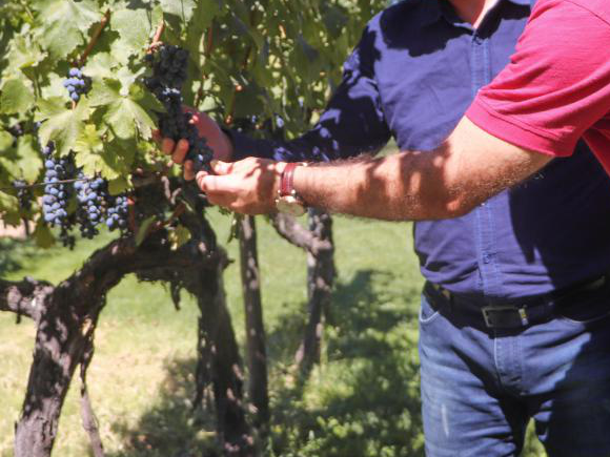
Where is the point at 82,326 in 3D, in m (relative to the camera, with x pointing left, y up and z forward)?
(0.75, -0.33, 3.21)

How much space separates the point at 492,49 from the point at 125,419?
3917 millimetres

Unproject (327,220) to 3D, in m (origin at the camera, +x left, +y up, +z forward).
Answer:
(-0.16, 0.06, 6.79)

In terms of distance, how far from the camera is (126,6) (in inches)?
81.0

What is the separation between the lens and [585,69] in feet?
4.64

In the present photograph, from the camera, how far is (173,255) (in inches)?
131

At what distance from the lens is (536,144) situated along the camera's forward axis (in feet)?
4.88

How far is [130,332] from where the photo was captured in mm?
7488

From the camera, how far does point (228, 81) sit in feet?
8.52

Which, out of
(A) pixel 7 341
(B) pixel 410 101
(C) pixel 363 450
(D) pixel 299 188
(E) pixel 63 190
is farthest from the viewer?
(A) pixel 7 341

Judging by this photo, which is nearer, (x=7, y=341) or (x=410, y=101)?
(x=410, y=101)

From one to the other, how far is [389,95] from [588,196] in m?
0.52

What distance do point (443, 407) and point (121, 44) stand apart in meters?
1.11

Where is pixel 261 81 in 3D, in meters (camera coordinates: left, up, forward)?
(0.13, 0.43, 2.74)

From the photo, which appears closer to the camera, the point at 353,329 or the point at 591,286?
the point at 591,286

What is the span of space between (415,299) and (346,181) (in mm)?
6951

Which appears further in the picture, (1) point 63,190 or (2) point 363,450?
(2) point 363,450

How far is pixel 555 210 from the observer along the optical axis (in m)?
2.09

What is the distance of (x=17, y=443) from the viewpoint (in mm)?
3147

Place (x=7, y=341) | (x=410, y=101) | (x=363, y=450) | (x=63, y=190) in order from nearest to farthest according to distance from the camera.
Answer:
(x=410, y=101) < (x=63, y=190) < (x=363, y=450) < (x=7, y=341)

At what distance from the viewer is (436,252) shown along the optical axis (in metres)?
2.21

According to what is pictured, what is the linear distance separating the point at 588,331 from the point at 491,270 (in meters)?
0.24

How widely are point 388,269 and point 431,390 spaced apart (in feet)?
25.5
